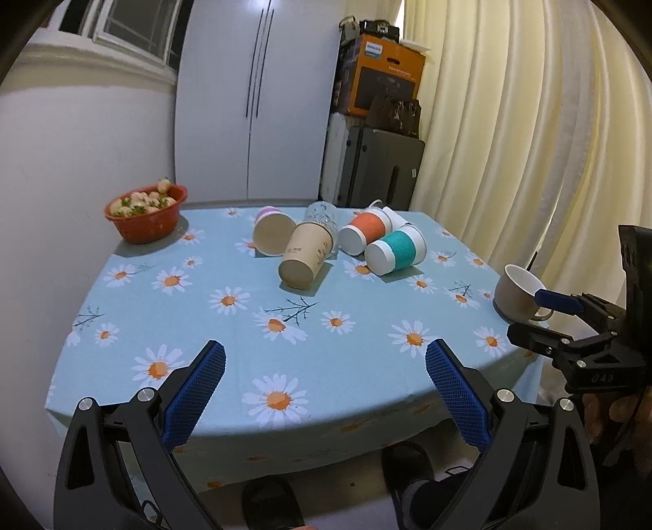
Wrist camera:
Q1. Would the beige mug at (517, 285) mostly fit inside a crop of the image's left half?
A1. no

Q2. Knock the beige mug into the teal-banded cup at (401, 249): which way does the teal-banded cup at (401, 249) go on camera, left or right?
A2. left

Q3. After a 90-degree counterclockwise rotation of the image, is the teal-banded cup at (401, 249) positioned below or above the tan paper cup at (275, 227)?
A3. above

